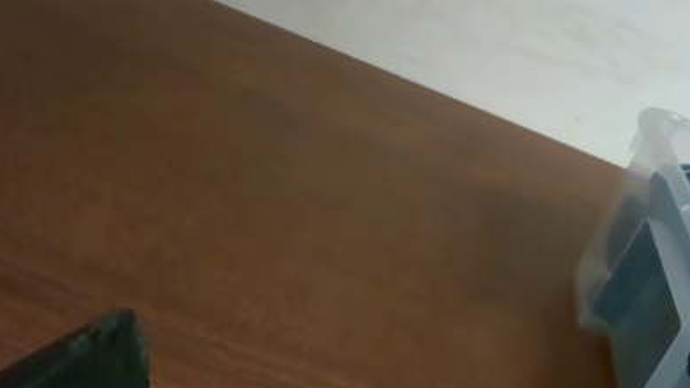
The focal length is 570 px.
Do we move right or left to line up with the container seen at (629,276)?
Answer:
right
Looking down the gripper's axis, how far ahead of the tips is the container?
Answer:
227 millimetres
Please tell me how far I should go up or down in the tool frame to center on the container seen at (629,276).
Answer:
178 millimetres down
